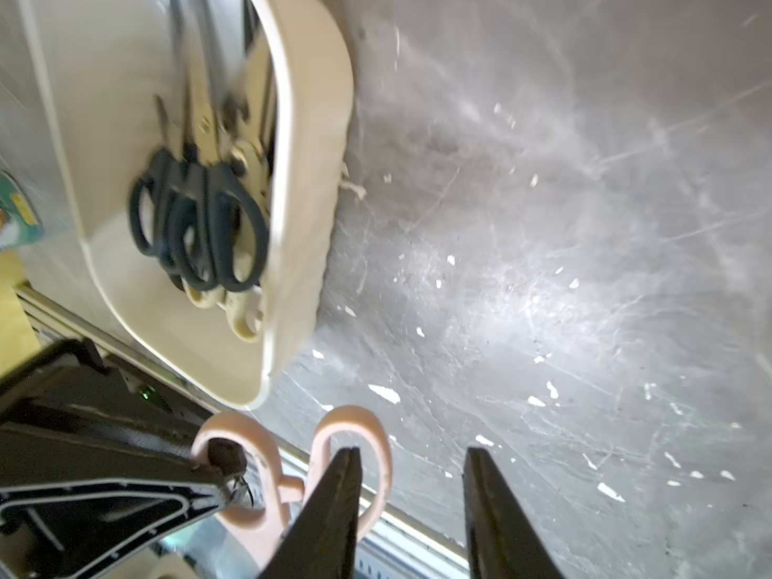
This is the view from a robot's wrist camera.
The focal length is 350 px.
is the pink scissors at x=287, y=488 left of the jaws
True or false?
true
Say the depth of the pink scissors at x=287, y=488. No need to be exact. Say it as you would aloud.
twelve centimetres
